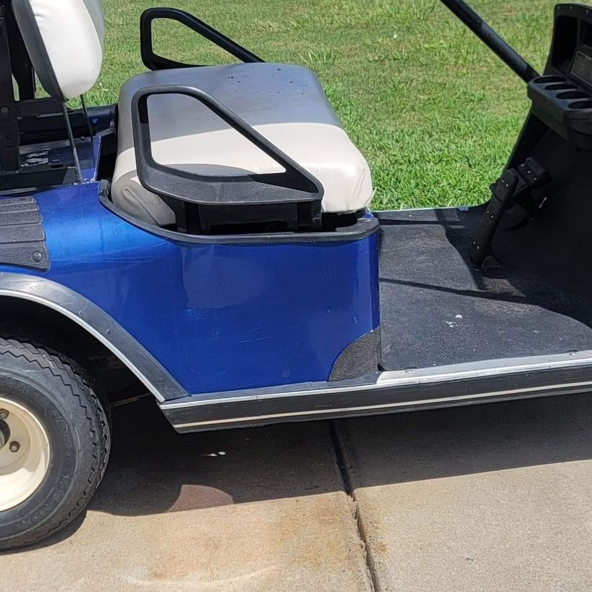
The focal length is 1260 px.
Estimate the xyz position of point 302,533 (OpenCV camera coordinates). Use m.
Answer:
(0.02, 0.57, 3.13)

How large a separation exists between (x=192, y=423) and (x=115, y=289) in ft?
1.27

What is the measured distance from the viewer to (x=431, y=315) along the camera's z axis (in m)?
3.40

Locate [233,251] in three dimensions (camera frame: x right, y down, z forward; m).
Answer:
(-0.14, -0.10, 2.87)

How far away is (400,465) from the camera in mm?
3390

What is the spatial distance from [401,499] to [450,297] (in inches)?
23.8

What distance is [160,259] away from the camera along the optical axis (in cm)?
287

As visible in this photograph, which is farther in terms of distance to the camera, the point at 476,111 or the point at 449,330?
the point at 476,111

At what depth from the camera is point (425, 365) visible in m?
3.13

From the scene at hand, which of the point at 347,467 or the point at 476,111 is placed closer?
the point at 347,467

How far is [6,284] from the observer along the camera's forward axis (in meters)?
2.85

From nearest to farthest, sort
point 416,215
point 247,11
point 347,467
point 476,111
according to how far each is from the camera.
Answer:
point 347,467 < point 416,215 < point 476,111 < point 247,11

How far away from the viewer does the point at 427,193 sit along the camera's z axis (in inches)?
192

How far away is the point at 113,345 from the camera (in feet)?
9.54

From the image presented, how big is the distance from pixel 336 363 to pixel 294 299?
0.65 feet

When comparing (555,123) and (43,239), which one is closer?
(43,239)

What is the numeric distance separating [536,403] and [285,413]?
0.94m

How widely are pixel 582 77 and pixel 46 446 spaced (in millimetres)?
1903

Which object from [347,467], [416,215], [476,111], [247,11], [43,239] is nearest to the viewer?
[43,239]

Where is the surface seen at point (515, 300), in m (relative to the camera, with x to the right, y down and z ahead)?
(0.61, 0.01, 3.50)

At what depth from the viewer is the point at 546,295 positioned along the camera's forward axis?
11.5ft

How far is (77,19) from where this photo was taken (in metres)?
3.00

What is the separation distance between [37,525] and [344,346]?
84 cm
